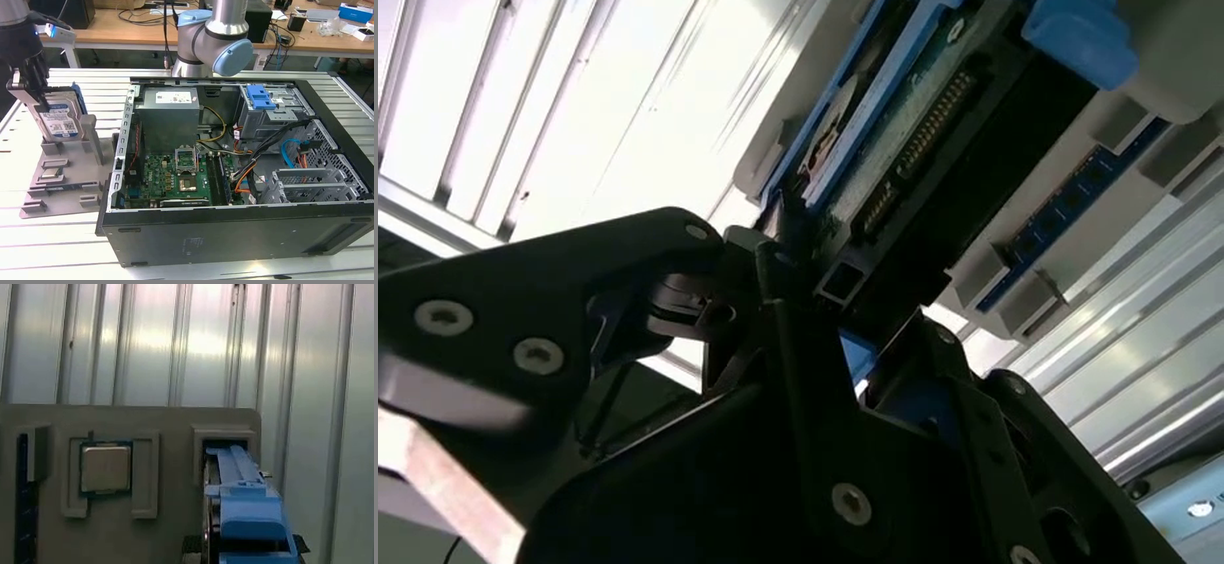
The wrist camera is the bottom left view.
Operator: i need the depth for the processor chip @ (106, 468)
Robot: 0.285m
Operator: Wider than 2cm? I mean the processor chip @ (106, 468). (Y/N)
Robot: Y
